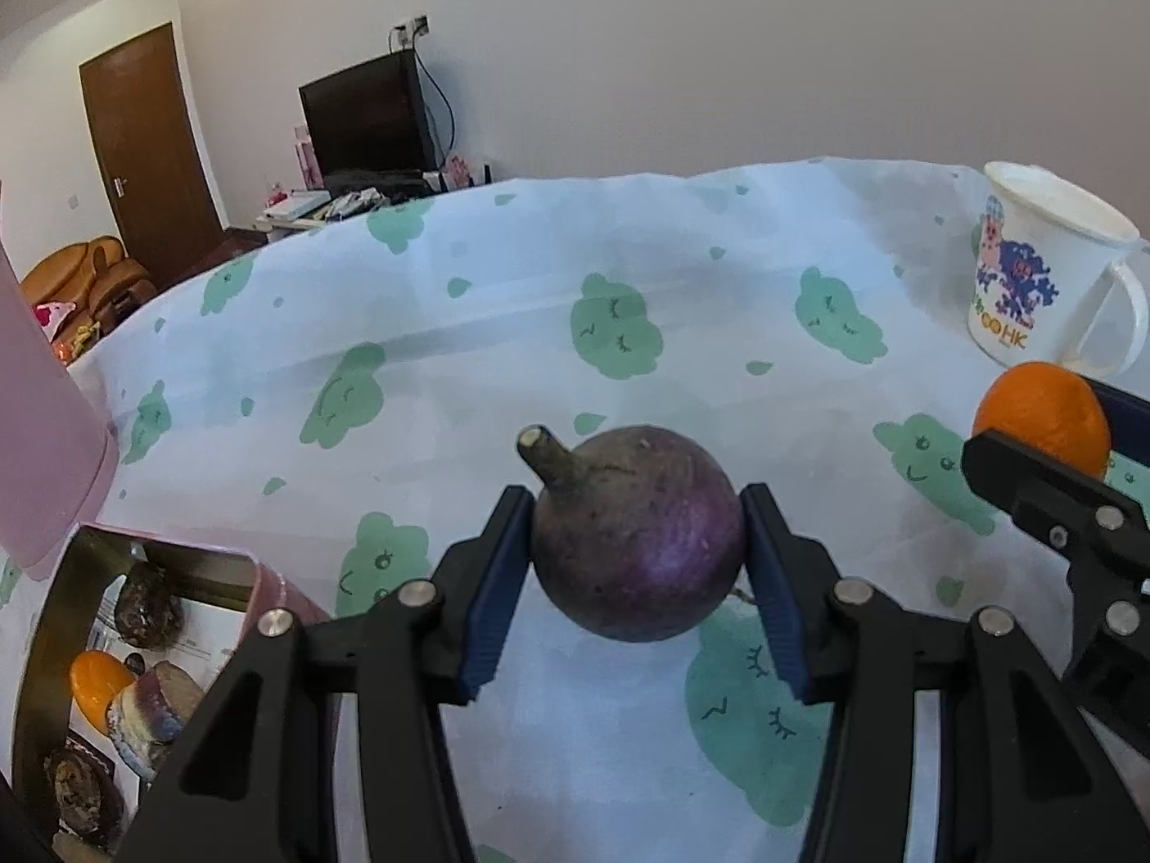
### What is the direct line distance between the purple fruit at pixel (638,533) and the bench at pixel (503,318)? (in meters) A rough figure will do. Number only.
0.19

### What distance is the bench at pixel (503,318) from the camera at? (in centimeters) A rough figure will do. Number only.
25

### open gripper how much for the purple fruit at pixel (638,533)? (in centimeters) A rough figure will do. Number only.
5

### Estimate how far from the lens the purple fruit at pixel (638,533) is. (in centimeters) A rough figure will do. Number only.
9

